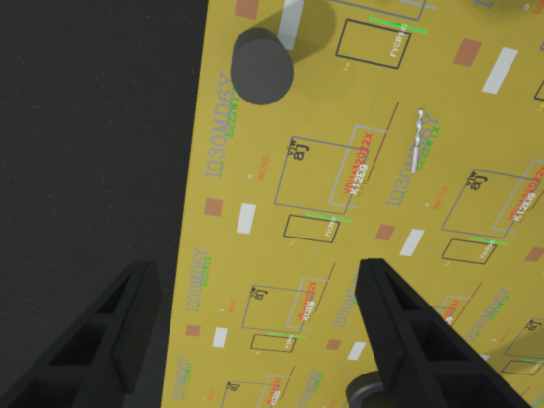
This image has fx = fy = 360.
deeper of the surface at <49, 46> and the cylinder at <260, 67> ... the surface at <49, 46>
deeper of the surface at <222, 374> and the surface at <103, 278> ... the surface at <103, 278>
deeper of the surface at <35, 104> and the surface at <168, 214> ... the surface at <168, 214>
